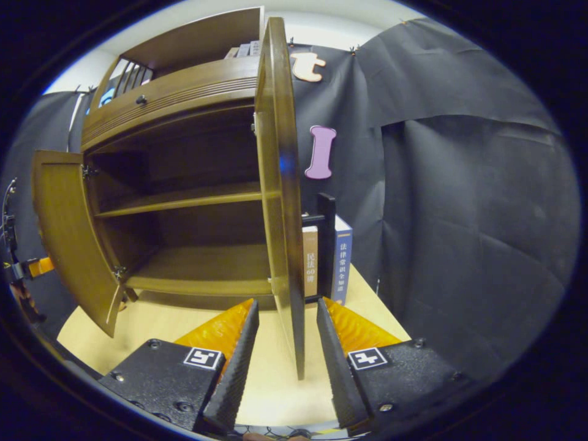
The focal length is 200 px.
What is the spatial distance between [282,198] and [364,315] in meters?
0.426

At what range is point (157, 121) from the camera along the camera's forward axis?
0.261 m

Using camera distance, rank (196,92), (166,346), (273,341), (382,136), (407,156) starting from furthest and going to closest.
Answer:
(382,136)
(407,156)
(273,341)
(196,92)
(166,346)

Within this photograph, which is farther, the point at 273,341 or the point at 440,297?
the point at 440,297

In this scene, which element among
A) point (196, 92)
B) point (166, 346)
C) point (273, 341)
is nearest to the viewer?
point (166, 346)

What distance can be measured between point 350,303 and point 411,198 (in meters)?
0.465

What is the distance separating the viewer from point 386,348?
63 mm

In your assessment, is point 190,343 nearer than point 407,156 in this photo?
Yes

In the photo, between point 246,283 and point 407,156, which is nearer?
point 246,283

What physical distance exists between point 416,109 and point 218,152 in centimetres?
66.7

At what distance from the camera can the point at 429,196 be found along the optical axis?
0.499 metres

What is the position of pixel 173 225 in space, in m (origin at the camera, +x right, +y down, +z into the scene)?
(-0.448, 0.017, 0.635)

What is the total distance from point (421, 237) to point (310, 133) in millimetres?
634

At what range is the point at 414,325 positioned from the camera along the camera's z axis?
21.33 inches

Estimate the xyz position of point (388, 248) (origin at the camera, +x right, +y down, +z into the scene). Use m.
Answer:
(0.432, 0.142, 0.826)

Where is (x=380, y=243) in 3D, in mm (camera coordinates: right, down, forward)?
(422, 125, 897)

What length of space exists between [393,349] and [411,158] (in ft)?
2.207

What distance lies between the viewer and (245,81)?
0.261m

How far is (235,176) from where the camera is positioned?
58.3 cm

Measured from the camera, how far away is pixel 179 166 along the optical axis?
56.0 centimetres

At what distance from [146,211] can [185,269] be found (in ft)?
0.808

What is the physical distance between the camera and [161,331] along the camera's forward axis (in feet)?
1.067

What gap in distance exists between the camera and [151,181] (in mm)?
558
